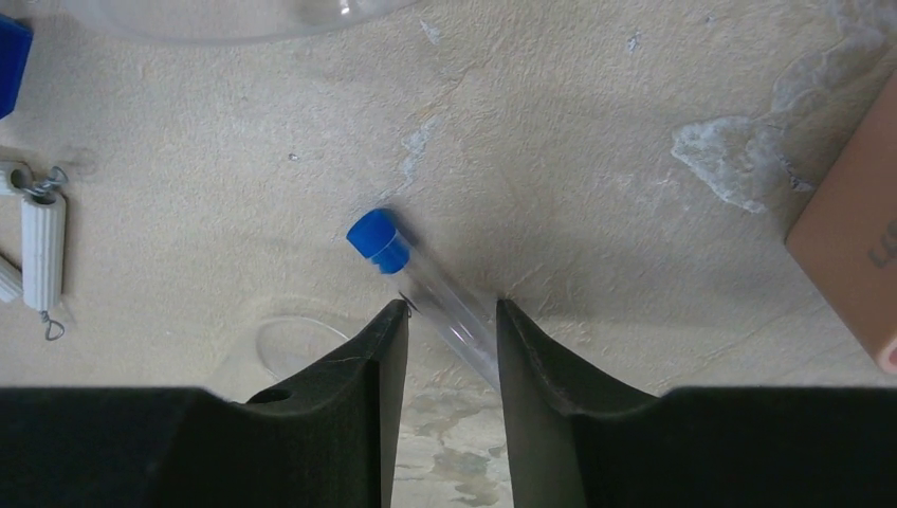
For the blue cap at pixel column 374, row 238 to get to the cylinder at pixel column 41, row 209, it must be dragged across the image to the left.
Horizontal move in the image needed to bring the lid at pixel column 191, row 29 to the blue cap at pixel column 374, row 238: right.
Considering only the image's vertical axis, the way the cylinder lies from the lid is down.
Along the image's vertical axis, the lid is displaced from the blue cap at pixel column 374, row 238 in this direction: up.
